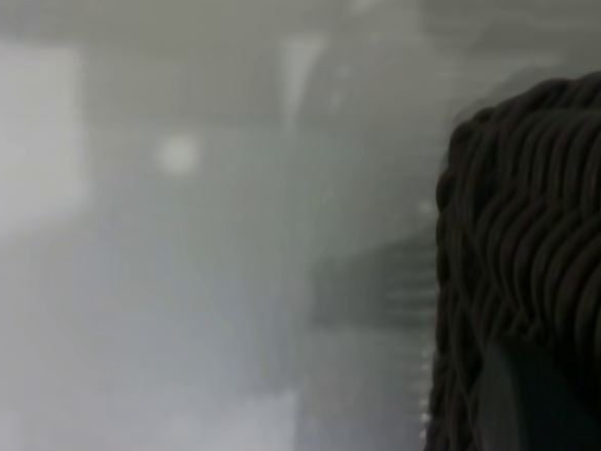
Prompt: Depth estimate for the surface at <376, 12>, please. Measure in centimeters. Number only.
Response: 17.1

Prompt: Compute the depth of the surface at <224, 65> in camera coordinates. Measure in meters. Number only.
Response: 0.164

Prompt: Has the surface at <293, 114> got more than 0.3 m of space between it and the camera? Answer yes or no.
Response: no

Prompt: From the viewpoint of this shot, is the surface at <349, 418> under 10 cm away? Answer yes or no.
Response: no

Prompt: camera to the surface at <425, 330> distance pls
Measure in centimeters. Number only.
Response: 20.0

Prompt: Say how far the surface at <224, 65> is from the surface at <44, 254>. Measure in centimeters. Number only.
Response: 6.7

